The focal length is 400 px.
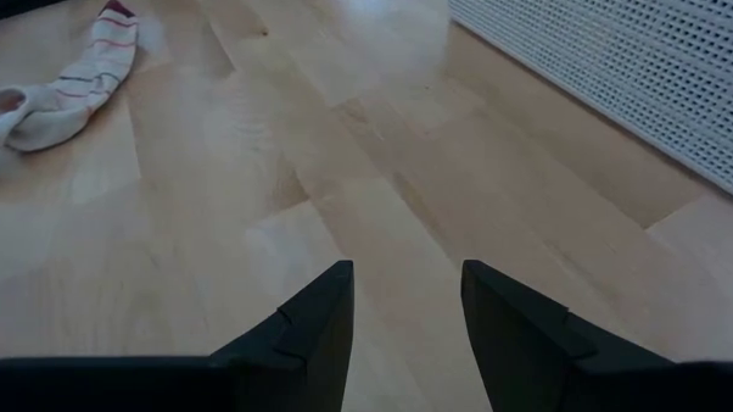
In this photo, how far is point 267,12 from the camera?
0.380 meters

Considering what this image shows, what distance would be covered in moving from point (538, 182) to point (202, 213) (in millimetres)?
188

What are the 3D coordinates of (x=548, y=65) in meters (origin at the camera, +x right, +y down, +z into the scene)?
(0.116, -0.090, 0.251)

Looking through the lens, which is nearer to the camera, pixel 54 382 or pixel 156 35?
pixel 54 382

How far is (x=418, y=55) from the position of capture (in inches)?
11.92

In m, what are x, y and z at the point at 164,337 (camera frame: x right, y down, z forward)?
(-0.093, 0.061, 0.182)

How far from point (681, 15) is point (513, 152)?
0.094 metres

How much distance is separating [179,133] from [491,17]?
9.23 inches

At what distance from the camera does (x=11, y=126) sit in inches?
10.29

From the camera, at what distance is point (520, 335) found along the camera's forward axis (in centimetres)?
7.1

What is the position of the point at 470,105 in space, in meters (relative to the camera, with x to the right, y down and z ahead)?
(0.068, -0.066, 0.259)

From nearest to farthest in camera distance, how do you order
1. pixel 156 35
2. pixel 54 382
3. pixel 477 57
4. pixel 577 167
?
pixel 54 382, pixel 577 167, pixel 477 57, pixel 156 35

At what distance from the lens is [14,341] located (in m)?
0.190

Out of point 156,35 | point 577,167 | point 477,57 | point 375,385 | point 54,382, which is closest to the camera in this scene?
point 54,382

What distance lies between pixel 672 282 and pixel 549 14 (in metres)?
0.160

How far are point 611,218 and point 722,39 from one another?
8.6 centimetres

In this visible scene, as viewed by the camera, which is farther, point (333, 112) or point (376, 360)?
point (333, 112)

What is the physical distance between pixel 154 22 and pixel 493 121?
35.7cm

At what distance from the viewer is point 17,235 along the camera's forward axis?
23.4 cm

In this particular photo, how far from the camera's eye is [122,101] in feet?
1.023

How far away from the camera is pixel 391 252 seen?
0.643ft

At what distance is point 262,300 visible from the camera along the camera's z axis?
7.40 inches
